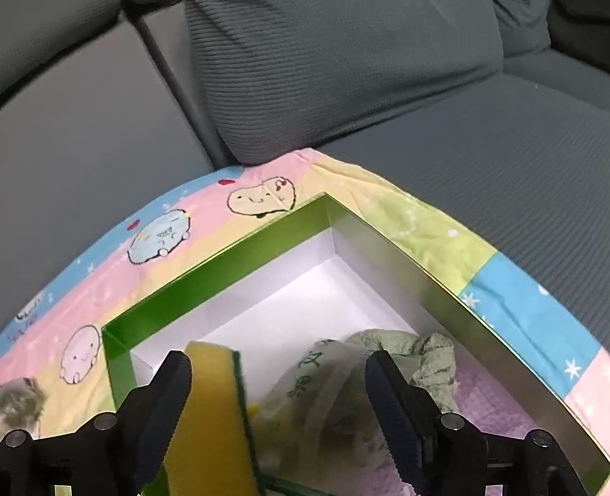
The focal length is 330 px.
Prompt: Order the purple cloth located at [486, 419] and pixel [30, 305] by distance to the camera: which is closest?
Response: purple cloth located at [486, 419]

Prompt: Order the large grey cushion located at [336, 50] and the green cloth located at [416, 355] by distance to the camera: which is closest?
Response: green cloth

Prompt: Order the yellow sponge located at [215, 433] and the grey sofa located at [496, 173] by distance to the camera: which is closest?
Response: yellow sponge

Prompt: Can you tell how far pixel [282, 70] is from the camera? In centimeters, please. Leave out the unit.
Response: 37.7

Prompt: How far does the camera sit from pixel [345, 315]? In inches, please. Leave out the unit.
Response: 10.2

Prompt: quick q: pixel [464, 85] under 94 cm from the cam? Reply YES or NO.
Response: YES

